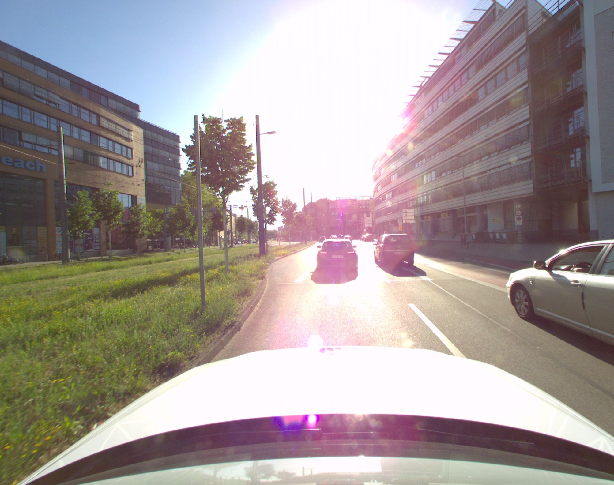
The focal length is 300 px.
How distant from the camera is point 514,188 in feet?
85.1

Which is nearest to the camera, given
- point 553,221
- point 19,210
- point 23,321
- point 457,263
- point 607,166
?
point 23,321

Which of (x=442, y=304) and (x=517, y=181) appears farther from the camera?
(x=517, y=181)

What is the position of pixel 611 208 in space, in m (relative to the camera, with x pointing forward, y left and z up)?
(19.21, -22.08, 2.39)

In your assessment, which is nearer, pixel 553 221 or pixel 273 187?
pixel 273 187

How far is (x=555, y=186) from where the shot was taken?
23610 millimetres

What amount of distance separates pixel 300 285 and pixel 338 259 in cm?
311

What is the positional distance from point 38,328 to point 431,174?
4564 cm

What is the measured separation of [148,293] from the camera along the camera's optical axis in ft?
29.9

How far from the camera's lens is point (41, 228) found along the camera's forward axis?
41.3 meters

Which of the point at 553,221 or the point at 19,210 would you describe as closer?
the point at 553,221

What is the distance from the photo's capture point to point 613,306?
305cm

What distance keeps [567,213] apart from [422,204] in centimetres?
1952

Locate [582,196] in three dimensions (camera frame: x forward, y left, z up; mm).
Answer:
(27098, -27979, 4587)

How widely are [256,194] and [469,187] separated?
25.4 meters

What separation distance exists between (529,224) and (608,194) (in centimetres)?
1141

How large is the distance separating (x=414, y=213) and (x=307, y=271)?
36.4 m

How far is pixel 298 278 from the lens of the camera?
11.0 meters

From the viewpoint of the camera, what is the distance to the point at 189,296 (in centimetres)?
754

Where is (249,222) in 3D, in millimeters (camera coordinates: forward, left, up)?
(68524, 12486, 4466)

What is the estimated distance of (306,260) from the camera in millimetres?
19384

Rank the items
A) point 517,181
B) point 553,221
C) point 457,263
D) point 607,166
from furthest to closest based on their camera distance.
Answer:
point 553,221 → point 517,181 → point 607,166 → point 457,263

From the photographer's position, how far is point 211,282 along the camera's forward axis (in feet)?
32.9
